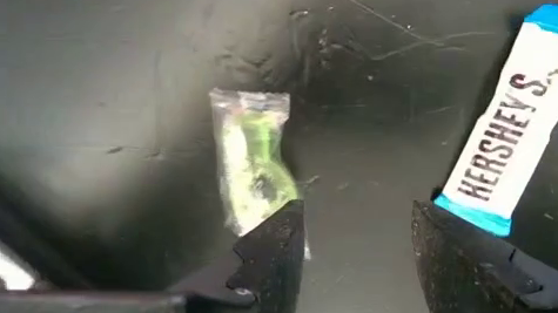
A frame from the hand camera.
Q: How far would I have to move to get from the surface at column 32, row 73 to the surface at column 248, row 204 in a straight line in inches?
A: 4.0 inches
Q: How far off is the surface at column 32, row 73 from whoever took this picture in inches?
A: 6.2 inches
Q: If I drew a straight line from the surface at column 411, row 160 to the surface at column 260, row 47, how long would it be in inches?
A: 3.1 inches
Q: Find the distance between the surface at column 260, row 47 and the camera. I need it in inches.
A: 5.8 inches
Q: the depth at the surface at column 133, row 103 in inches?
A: 6.3 inches
